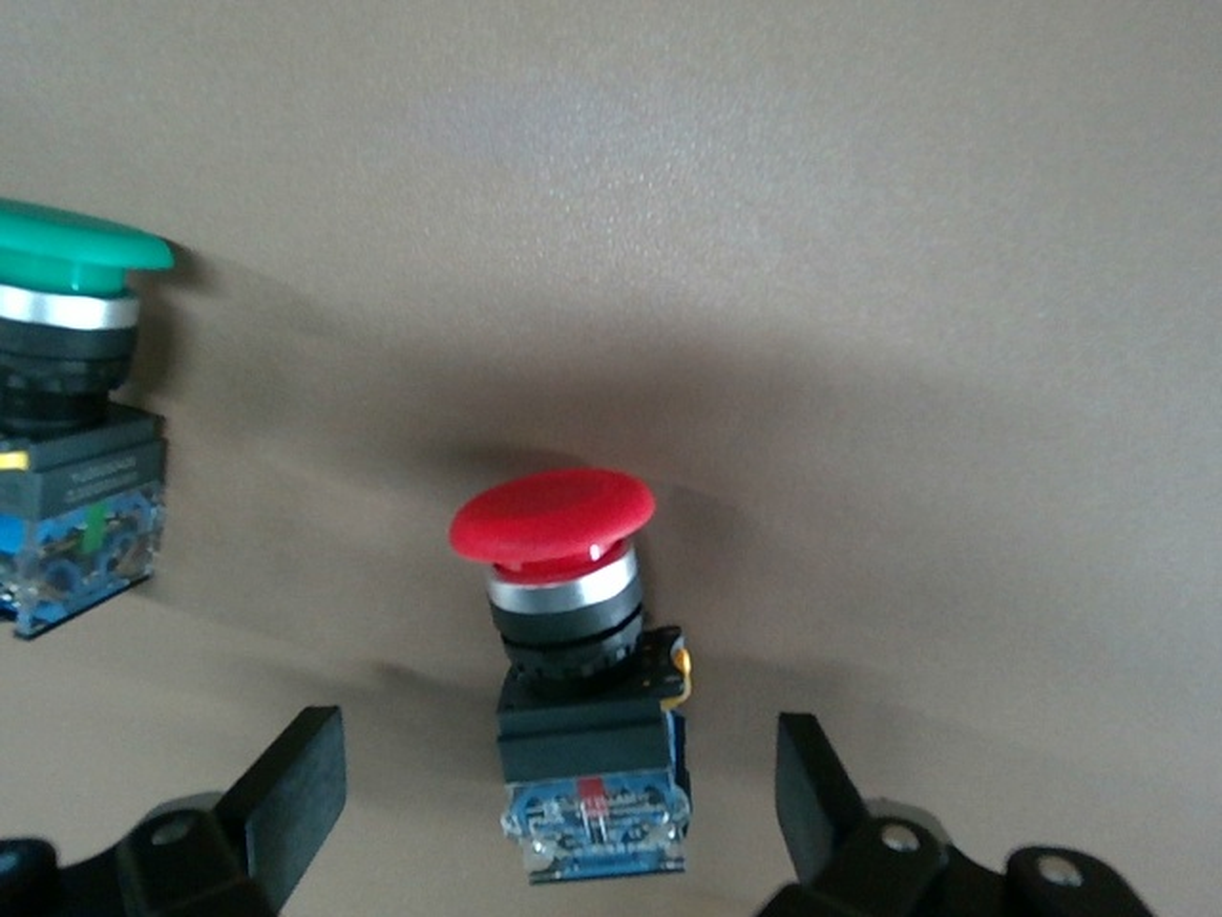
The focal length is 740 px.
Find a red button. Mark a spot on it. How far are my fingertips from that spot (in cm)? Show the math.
Where the fingertips would meet: at (567, 730), depth ≈ 16.4 cm
Red button: at (554, 524), depth ≈ 13.0 cm
Ahead = object depth − fingertip depth = 13.0 − 16.4 = -3.4 cm
Right of the fingertips ≈ 0.0 cm
Down from the fingertips ≈ -4.9 cm
Straight-line distance = √(ahead² + right² + down²) = √((-3.4)² + 0.0² + (-4.9)²) = 6.0 cm
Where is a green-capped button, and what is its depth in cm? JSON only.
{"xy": [52, 249], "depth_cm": 12.3}
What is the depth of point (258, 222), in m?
0.149
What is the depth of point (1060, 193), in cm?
13.8
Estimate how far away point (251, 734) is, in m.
0.176
